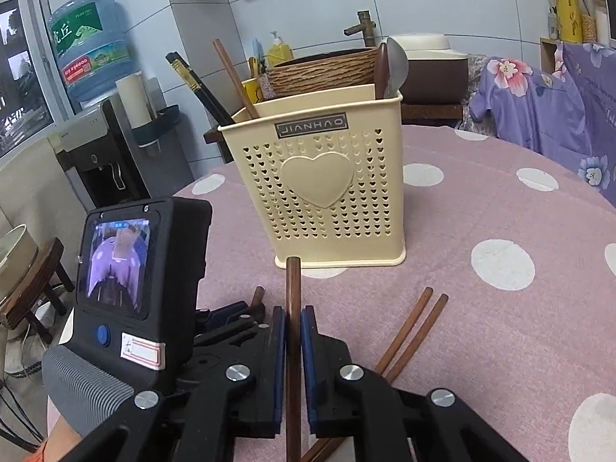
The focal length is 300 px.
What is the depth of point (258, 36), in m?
1.034
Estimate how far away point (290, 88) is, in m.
0.784
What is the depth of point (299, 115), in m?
0.193
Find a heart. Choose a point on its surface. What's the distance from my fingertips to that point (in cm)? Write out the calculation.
Where the fingertips would meet: at (294, 321), depth ≈ 12.9 cm
Heart: at (317, 189), depth ≈ 23.2 cm
Forward = object depth − fingertip depth = 23.2 − 12.9 = 10.3 cm
Right of the fingertips ≈ 1.9 cm
Down from the fingertips ≈ -7.7 cm
Distance = √(forward² + right² + down²) = √(10.3² + 1.9² + (-7.7)²) = 13.0 cm
